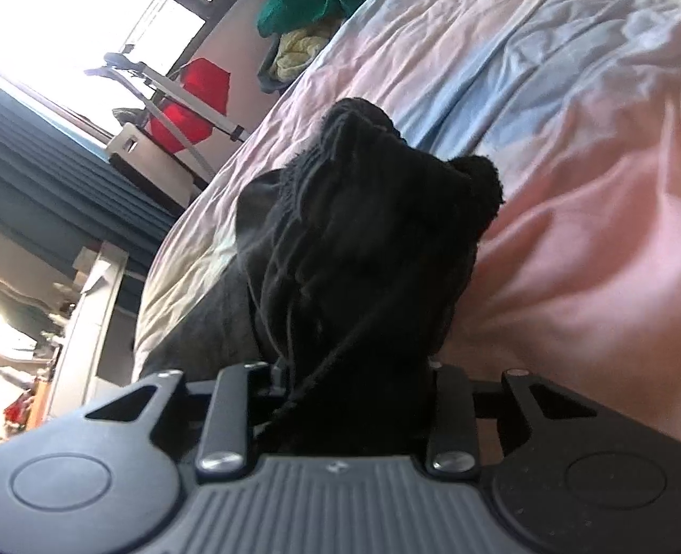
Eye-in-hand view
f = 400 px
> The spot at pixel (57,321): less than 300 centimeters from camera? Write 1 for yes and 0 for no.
1
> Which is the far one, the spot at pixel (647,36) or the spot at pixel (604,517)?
spot at pixel (647,36)
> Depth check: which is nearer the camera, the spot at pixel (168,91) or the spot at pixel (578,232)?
spot at pixel (578,232)
